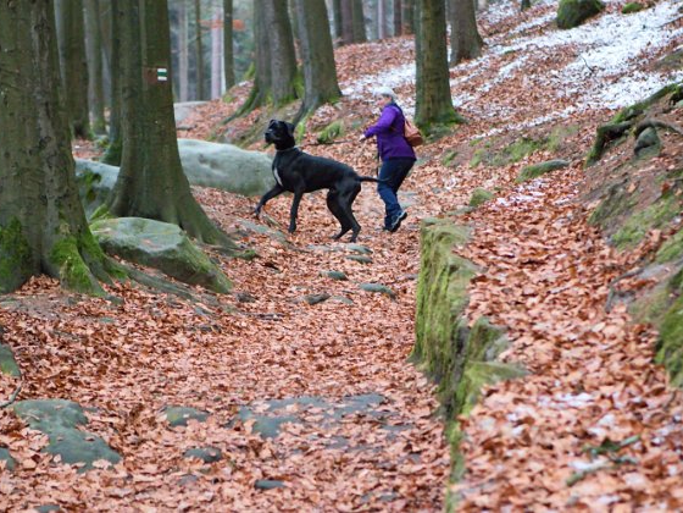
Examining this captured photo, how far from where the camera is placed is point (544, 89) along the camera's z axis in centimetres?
2050

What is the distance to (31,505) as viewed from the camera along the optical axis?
5.66m

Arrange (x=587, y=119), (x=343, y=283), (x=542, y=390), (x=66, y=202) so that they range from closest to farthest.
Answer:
(x=542, y=390)
(x=66, y=202)
(x=343, y=283)
(x=587, y=119)

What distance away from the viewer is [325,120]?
75.1 feet

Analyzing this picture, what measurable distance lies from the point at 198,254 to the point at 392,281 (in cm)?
264

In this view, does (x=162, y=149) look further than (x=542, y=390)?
Yes

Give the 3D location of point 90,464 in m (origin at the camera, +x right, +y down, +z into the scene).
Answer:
(-1.74, 1.45, 6.25)

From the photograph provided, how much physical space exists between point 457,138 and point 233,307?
968 cm

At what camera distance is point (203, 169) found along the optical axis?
52.5 ft

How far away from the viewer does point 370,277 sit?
12.2m

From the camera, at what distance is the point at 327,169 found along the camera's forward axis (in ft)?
46.7

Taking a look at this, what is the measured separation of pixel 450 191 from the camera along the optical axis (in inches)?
645

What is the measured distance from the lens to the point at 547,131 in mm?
16319

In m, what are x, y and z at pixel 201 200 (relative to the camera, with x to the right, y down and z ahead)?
(-2.25, -0.89, 14.48)

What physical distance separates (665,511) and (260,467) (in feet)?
10.5

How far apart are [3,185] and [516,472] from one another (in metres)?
6.68

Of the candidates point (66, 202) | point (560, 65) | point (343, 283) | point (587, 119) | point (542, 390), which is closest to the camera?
point (542, 390)

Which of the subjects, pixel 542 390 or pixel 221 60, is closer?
pixel 542 390

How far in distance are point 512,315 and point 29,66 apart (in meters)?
5.74

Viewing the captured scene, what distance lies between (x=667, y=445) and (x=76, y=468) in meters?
3.93

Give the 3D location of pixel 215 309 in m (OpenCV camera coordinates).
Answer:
(-1.46, 0.61, 10.36)

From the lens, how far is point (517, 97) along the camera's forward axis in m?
20.8

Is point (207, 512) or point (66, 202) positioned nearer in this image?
point (207, 512)
